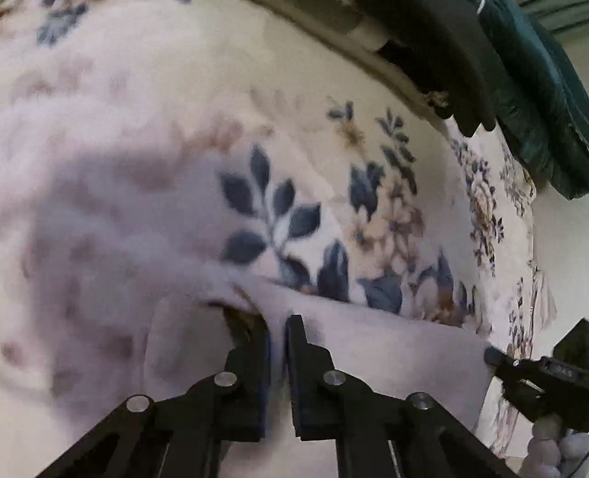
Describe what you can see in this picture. Black gripper fingers are at a piece of pale cloth lying on cream fabric with a flower and leaf print, with dark green material in the upper right corner.
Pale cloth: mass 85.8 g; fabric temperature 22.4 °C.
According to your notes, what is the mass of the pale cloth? The pale cloth has a mass of 85.8 g.
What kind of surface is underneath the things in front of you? A floral-patterned fabric
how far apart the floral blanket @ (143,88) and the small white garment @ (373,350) around 20.0 centimeters
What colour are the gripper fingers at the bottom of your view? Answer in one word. Black
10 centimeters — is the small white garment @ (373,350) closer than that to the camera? no
